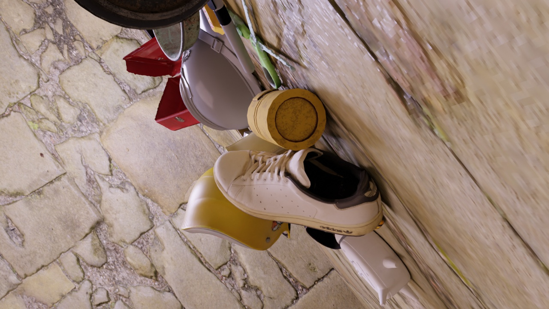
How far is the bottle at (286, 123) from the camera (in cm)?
51.3
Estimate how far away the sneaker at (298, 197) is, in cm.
50.4
